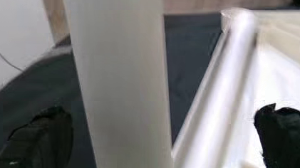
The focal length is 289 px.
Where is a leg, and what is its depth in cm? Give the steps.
Pixel: (119, 97)
Endpoints: (82, 92), (167, 84)
Size in pixels = √((167 - 82)² + (92 - 84)²) = 85 px
True size ≈ 3.0 cm
Distance from the camera = focal length · true size / size in pixels = 289 · 3.0 / 85 = 10.2 cm
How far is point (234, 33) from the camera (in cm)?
40.0
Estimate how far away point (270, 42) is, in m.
0.378
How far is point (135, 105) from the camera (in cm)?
9.5
